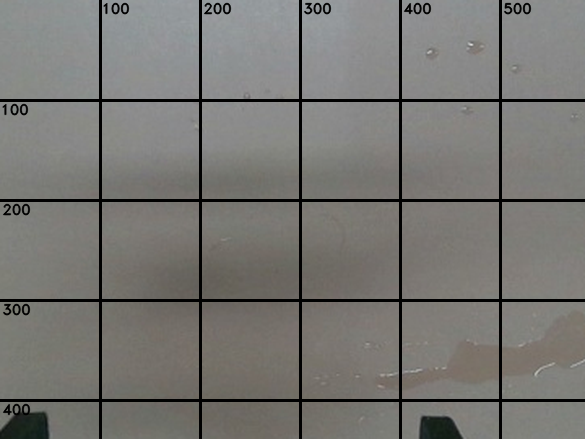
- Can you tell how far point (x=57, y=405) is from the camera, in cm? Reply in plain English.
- 59.7 centimetres, roughly.
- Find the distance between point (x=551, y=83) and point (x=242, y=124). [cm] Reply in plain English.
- About 27.1 centimetres.
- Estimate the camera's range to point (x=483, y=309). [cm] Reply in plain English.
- I'd estimate 60.0 centimetres.
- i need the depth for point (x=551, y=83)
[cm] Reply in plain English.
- 54.7 centimetres or so.
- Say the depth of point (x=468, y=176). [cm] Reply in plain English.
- Maybe 56.4 centimetres.
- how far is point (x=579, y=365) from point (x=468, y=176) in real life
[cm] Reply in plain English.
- They're about 22.5 centimetres apart.
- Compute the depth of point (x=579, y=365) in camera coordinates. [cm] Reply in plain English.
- It's about 62.2 centimetres away.
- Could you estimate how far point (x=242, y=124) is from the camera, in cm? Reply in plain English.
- Roughly 53.9 centimetres.
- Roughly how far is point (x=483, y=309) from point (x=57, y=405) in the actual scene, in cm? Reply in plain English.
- That's roughly 41.2 centimetres.
